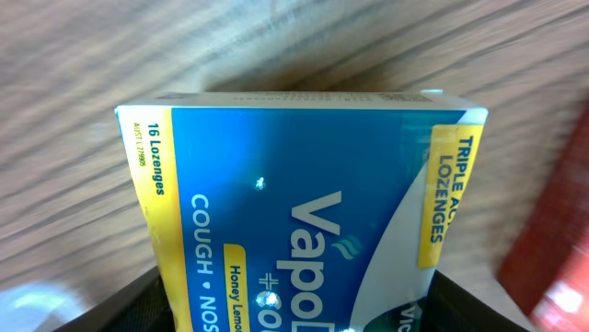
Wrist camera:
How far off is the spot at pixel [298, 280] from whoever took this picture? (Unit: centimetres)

7 centimetres

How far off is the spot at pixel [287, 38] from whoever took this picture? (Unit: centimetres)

11 centimetres

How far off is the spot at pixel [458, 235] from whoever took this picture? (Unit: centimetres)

13 centimetres

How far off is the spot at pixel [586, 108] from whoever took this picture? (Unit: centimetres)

11 centimetres

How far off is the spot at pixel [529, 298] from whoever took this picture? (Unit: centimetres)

11 centimetres

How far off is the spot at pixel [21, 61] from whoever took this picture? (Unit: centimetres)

12 centimetres

